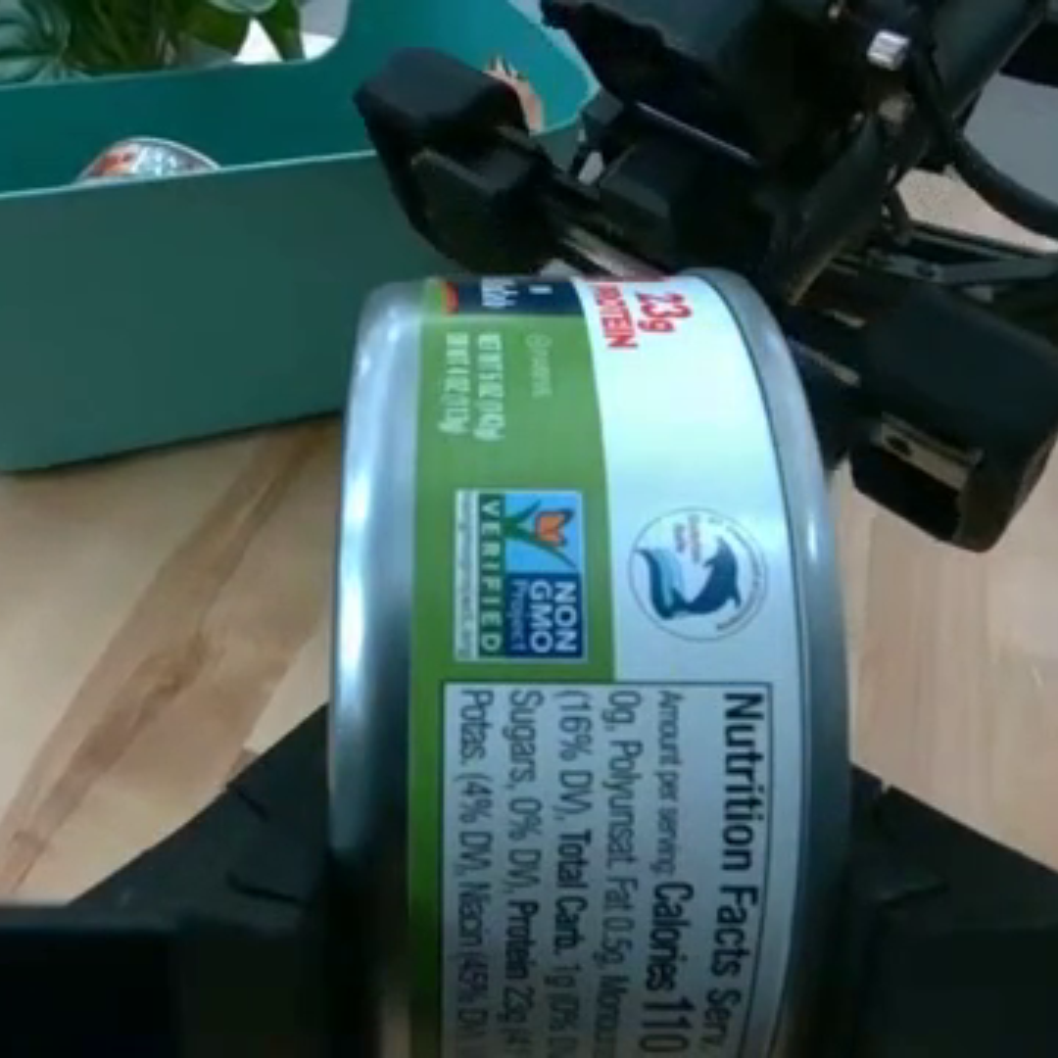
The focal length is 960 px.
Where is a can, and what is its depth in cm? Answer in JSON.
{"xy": [589, 671], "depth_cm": 6.0}
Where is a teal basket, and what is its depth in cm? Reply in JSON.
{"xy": [86, 321], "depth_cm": 29.9}
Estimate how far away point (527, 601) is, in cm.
6.1
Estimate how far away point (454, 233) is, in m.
0.242
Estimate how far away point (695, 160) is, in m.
0.213
